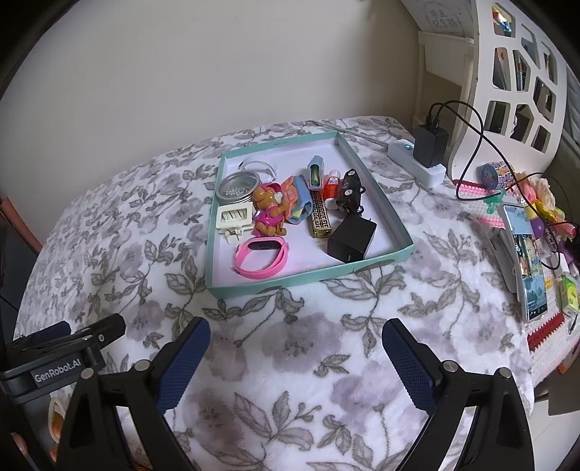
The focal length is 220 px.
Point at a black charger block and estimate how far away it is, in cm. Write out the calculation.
Location: (349, 242)
Edges: (334, 231), (368, 246)
Apparent size = sqrt((368 - 334)**2 + (246 - 231)**2) = 37 px
True size ~ 4.1 cm
Distance from the camera = focal length * true size / apparent size = 220 * 4.1 / 37 = 24.4 cm
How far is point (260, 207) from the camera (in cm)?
28.0
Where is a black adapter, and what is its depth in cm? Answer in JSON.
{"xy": [431, 138], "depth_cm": 25.3}
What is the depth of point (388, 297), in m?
0.22
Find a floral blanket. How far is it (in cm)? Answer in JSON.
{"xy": [297, 385], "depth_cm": 18.4}
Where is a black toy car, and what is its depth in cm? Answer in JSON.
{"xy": [351, 190], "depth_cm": 25.3}
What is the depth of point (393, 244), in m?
0.26
